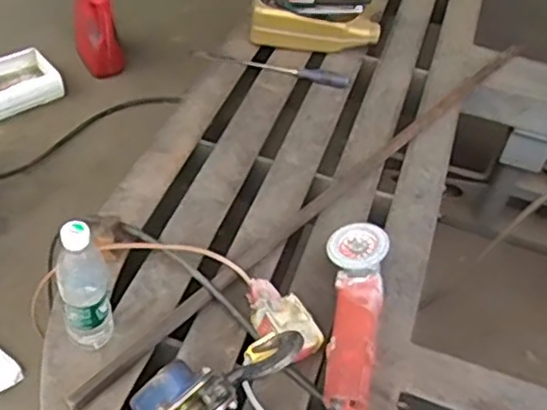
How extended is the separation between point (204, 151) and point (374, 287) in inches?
17.23

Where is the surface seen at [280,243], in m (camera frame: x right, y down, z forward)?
(0.011, 0.063, 1.085)

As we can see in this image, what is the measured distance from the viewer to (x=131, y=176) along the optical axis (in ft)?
3.83

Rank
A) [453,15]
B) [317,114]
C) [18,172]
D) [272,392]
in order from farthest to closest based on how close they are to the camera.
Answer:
[18,172]
[453,15]
[317,114]
[272,392]

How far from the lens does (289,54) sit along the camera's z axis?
1487 millimetres

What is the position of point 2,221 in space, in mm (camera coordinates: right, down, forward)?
(-708, 42, 1722)

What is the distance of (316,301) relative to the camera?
1.02 metres

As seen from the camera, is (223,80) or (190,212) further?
(223,80)

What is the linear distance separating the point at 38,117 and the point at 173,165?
108.4cm

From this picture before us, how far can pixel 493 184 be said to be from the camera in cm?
176.7

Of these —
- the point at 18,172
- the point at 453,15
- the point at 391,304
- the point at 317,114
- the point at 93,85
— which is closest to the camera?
the point at 391,304

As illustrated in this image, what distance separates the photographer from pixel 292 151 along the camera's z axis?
1.24 metres

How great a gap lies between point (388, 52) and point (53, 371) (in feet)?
3.18

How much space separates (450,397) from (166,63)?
1.62 meters

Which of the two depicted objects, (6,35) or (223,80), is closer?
(223,80)

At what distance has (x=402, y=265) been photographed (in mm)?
1101

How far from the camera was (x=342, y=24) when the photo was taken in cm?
145.8

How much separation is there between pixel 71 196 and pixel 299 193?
94.9 cm

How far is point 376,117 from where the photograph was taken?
4.421 feet

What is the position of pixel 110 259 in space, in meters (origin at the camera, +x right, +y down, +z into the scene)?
(-0.250, 0.084, 1.017)

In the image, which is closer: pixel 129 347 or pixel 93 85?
pixel 129 347

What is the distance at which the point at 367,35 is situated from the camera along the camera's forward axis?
1456 millimetres

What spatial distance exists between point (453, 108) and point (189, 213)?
0.61 metres
